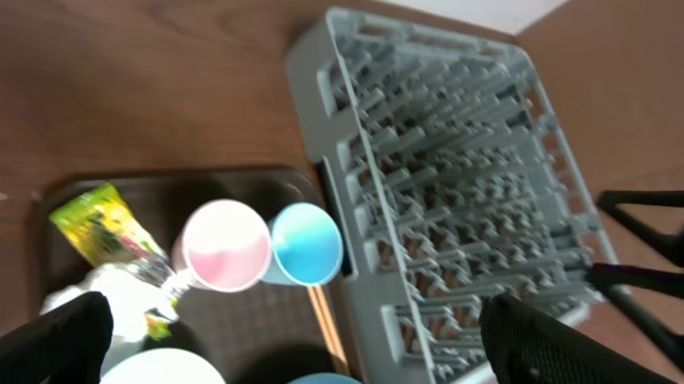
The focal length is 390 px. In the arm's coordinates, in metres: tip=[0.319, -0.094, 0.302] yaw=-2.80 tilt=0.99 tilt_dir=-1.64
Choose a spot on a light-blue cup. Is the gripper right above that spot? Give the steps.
Light-blue cup: pixel (303, 228)
Spot straight below the gripper: (123, 336)
Offset right in the image ≈ 0.152 m
Offset up in the image ≈ 0.105 m
Image right, in the arm's axes = (cos(yaw), sin(yaw)) = (cos(-2.80), sin(-2.80)) = (-0.942, -0.335)
Image up, in the arm's axes = (-sin(yaw), cos(yaw)) = (0.335, -0.942)
Move = offset right · image right + offset up · image up = 0.152 · (-0.942, -0.335) + 0.105 · (0.335, -0.942) = (-0.108, -0.150) m
Target = tip + move = (0.319, -0.094) + (-0.108, -0.150) = (0.211, -0.244) m
Length of the move = √((-0.108)² + (-0.150)²) = 0.185 m
Lined up (within 0.02 m)? 0.185 ≥ 0.02, so no
